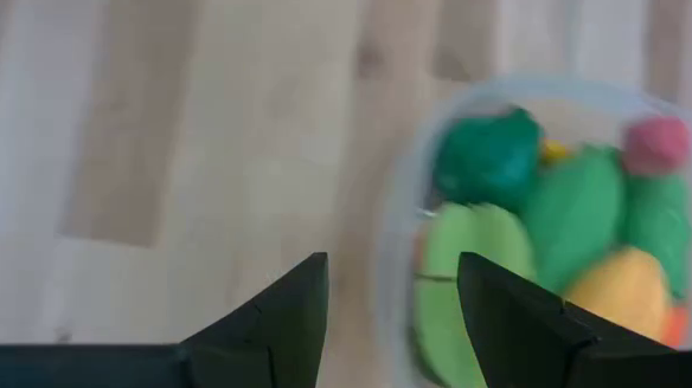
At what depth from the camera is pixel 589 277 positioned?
148mm

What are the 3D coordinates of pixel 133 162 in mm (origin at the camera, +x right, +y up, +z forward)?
(-109, 16, 200)

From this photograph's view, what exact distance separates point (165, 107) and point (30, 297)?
0.11 m

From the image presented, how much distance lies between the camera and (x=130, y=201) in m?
0.20

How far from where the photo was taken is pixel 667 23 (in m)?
0.23

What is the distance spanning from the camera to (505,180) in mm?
165

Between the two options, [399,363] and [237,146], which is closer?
[399,363]

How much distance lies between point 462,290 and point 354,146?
123mm

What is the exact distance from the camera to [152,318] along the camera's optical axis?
0.19 m

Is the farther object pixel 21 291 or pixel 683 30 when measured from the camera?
pixel 683 30

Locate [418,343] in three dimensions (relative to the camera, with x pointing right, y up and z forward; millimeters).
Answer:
(30, -62, 156)

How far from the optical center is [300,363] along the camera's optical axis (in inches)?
2.92

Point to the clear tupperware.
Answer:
[546, 222]

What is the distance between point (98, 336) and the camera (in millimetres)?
191

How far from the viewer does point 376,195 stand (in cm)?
20.9

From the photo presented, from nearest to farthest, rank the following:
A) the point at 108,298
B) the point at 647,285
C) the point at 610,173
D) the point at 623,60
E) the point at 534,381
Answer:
the point at 534,381
the point at 647,285
the point at 610,173
the point at 108,298
the point at 623,60

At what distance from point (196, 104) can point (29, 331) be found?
137mm

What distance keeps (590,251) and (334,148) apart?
131mm
